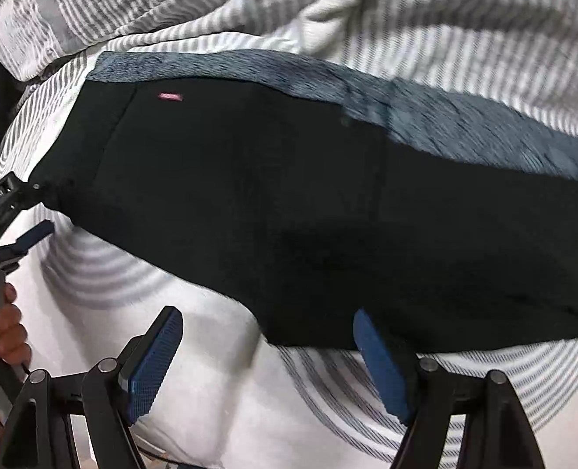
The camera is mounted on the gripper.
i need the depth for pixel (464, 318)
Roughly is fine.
14 cm
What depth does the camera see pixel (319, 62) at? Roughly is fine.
18 cm
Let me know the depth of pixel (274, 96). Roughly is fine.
19 cm
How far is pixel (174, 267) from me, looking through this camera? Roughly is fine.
18 cm
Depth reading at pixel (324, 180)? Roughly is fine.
18 cm
